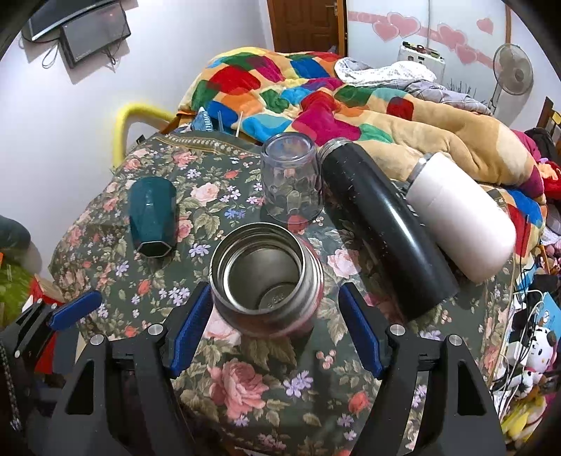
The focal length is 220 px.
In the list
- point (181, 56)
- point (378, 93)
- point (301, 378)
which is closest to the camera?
point (301, 378)

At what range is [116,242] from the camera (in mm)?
343

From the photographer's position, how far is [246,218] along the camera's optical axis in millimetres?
265

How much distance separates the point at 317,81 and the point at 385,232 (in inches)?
28.30

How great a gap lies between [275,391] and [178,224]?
241mm

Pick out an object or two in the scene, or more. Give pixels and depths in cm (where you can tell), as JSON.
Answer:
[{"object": "white flask", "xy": [459, 217]}, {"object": "clear glass", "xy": [291, 182]}, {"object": "black flask", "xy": [382, 225], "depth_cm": 17.3}]

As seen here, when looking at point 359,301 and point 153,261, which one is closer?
point 359,301

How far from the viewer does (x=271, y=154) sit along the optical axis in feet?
0.657

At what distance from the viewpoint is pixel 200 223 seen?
0.913 feet

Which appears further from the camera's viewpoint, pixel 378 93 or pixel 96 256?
pixel 378 93

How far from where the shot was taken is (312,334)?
18.6 cm

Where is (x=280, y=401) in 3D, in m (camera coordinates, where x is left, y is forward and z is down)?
(-0.007, 0.156, 0.156)

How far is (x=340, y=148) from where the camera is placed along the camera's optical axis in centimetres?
21.8

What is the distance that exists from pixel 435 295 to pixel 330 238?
13.0cm

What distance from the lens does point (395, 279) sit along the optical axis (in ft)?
0.520

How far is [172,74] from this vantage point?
1.125 m

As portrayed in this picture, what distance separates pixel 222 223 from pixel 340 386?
0.746ft

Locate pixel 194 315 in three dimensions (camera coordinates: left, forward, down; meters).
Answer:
(0.034, 0.085, 0.036)
